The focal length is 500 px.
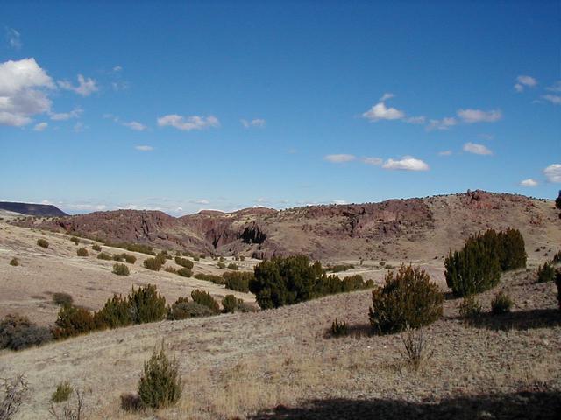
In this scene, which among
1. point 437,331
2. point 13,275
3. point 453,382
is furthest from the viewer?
point 13,275

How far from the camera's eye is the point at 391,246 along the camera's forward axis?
2975 inches

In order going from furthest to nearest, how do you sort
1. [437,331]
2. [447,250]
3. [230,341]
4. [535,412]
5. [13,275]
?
[447,250] > [13,275] > [230,341] > [437,331] > [535,412]

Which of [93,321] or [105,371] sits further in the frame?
[93,321]

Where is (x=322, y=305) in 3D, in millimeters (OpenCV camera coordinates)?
(1610, 3711, 19391)

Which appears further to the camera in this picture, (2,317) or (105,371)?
(2,317)

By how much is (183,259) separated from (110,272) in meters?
13.7

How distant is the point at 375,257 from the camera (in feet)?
237

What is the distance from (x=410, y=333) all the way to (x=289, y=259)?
14807 mm

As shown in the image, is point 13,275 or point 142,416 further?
point 13,275

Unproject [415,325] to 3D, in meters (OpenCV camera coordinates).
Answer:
(3.62, 3.08, 13.41)

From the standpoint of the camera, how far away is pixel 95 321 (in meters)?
22.2

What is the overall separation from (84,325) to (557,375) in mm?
18528

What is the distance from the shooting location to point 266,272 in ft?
80.3

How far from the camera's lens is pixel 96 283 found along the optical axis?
101ft

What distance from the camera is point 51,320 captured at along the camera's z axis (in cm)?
2362

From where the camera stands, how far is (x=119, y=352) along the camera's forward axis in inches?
645

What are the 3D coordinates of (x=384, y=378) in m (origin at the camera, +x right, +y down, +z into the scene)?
(1.97, 3.20, 9.52)

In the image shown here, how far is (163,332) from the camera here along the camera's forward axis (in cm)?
1848

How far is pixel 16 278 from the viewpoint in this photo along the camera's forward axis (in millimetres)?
27672

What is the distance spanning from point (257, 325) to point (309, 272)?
7.31 m

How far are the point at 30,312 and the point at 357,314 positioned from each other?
53.6 ft

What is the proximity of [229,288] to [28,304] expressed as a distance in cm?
1618
